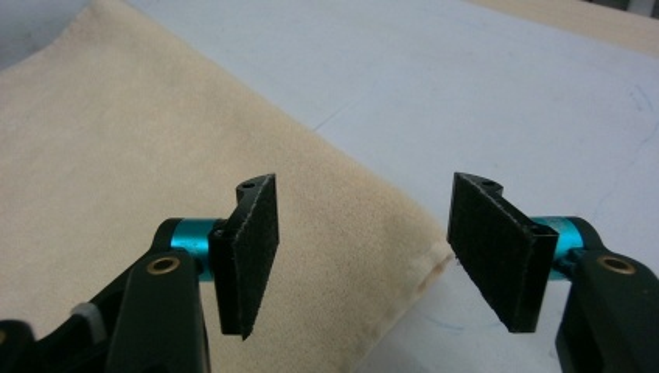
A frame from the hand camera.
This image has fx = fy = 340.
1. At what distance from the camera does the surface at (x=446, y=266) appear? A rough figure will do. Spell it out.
Thirteen centimetres
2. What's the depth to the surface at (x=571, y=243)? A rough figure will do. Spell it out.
Seven centimetres
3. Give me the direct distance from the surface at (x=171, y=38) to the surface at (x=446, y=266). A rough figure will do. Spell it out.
Twenty-four centimetres
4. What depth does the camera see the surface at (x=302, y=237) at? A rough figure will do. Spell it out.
Sixteen centimetres
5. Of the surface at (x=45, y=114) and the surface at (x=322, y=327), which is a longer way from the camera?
The surface at (x=45, y=114)
